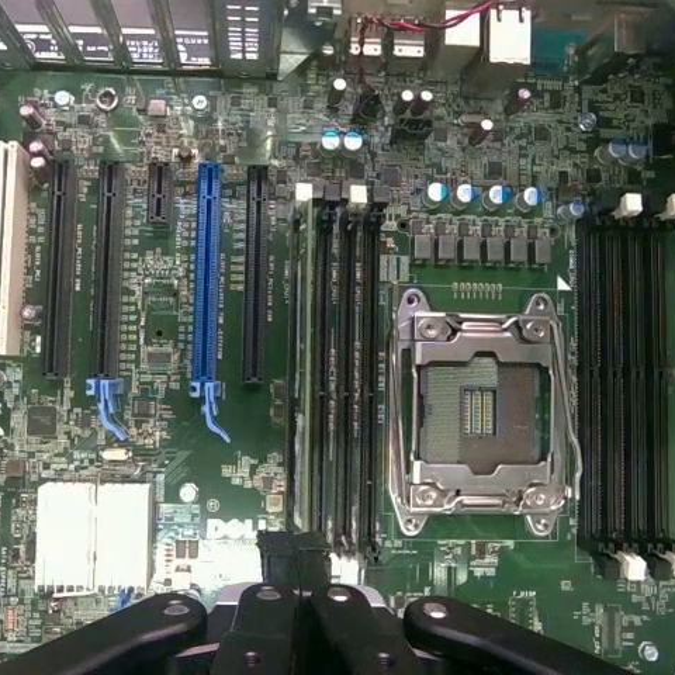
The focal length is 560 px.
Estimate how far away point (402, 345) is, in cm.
23.6
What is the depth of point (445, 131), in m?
0.244
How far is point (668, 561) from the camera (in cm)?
22.1
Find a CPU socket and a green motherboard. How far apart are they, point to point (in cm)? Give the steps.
CPU socket: at (483, 439), depth: about 23.4 cm
Green motherboard: at (217, 491), depth: about 23.2 cm
Gap in the image plane: about 11.4 cm
Depth gap = 23.4 - 23.2 = 0.2 cm
Straight-line distance = sqrt(gap in the image plane^2 + depth gap^2) = sqrt(11.4^2 + 0.2^2) = 11.4 cm
